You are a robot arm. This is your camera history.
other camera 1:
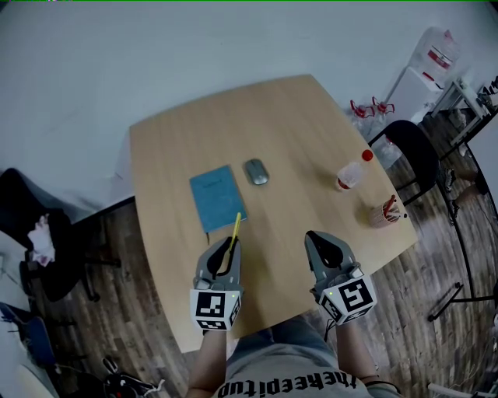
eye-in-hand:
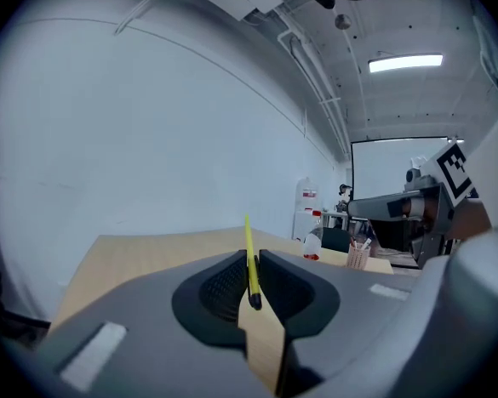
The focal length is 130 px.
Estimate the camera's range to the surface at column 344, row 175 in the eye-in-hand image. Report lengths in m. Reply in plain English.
The scene depth at the surface at column 344, row 175 in the eye-in-hand image is 3.964 m.
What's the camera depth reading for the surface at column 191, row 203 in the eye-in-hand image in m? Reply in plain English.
Looking through the camera, the surface at column 191, row 203 in the eye-in-hand image is about 0.763 m away.
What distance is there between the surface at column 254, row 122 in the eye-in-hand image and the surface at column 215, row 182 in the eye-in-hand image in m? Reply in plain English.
A string stretched from the surface at column 254, row 122 in the eye-in-hand image to the surface at column 215, row 182 in the eye-in-hand image would measure 0.699 m.
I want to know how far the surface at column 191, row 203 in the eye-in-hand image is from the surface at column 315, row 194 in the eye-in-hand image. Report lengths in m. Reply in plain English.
As the crow flies, the surface at column 191, row 203 in the eye-in-hand image to the surface at column 315, row 194 in the eye-in-hand image is 1.481 m.
